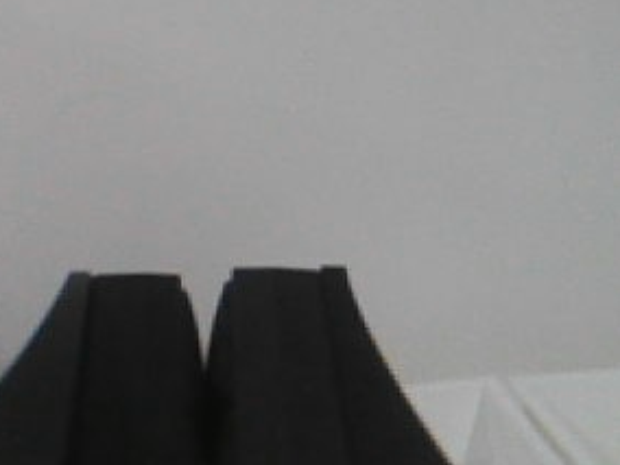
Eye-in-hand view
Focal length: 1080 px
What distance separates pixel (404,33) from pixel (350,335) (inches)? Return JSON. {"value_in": 29.5}
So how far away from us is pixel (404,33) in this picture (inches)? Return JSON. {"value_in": 32.8}
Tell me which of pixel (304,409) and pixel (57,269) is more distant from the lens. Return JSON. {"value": "pixel (57,269)"}
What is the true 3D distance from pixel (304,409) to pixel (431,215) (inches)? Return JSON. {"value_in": 30.3}
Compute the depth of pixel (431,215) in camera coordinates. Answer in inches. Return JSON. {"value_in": 33.7}
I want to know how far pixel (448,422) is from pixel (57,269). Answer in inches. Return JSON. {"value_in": 12.3}
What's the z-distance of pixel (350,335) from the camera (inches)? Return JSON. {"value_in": 4.1}
